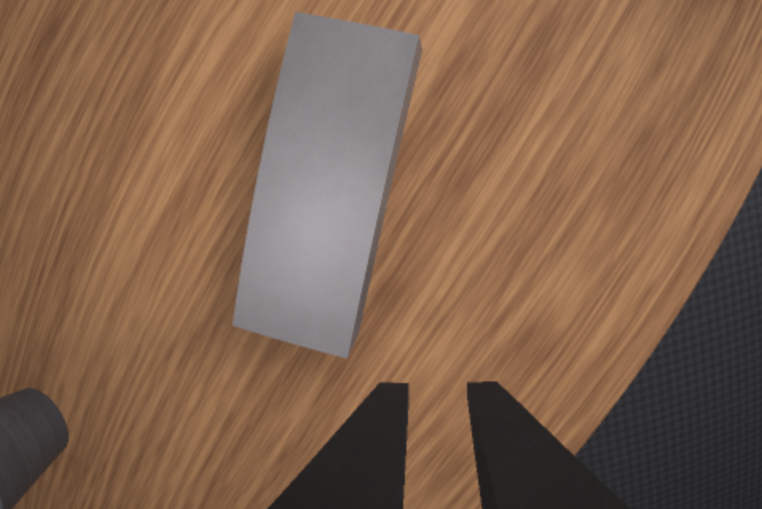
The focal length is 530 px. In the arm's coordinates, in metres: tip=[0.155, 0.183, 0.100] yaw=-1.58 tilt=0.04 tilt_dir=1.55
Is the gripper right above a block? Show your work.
Block: pixel (326, 181)
Going straight down, the gripper lands at: (442, 274)
Error right in the image ≈ -0.046 m
Error up in the image ≈ 0.047 m
Image right, in the arm's axes = (cos(yaw), sin(yaw)) = (cos(-1.58), sin(-1.58)) = (-0.009, -1.000)
Image up, in the arm's axes = (-sin(yaw), cos(yaw)) = (1.000, -0.009)
Move = error right * image right + error up * image up = -0.046 * (-0.009, -1.000) + 0.047 * (1.000, -0.009) = (0.047, 0.046) m
Goal = tip + move = (0.155, 0.183) + (0.047, 0.046) = (0.202, 0.229) m
Length of the move = sqrt(0.047^2 + 0.046^2) = 0.066 m
Lined up (within 0.02 m)? 0.066 >= 0.02, so no
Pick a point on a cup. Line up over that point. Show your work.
Cup: pixel (2, 447)
Going straight down, the gripper lands at: (442, 274)
Error right in the image ≈ -0.235 m
Error up in the image ≈ -0.096 m
Image right, in the arm's axes = (cos(yaw), sin(yaw)) = (cos(-1.58), sin(-1.58)) = (-0.009, -1.000)
Image up, in the arm's axes = (-sin(yaw), cos(yaw)) = (1.000, -0.009)
Move = error right * image right + error up * image up = -0.235 * (-0.009, -1.000) + (-0.096) * (1.000, -0.009) = (-0.094, 0.236) m
Goal = tip + move = (0.155, 0.183) + (-0.094, 0.236) = (0.061, 0.419) m
Length of the move = sqrt((-0.094)^2 + 0.236^2) = 0.254 m
Lined up already (within 0.02 m)? 0.254 >= 0.02, so no
